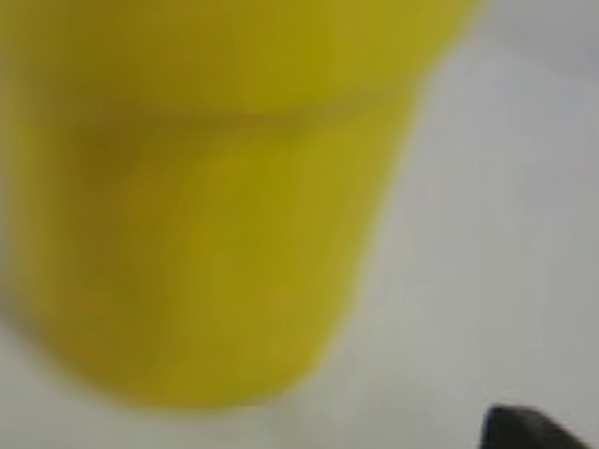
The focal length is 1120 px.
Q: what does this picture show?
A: A blurry close-up of a yellow, tapered, cup-like object against a pale grey-white background, with a dark shape in the bottom right corner.
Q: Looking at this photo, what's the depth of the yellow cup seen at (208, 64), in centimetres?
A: Approximately 9.3 centimetres
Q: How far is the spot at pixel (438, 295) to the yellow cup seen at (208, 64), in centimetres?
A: Approximately 6.9 centimetres
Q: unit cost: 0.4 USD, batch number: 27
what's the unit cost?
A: The unit cost is 0.4 USD.
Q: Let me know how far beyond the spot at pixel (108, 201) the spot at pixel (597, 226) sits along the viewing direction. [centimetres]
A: Approximately 5.7 centimetres
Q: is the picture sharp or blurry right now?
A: It's blurry, with soft edges on everything in view.
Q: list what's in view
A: A blurry yellow cup-like object, a pale grey-white surface, and a small dark shape at the bottom right corner.
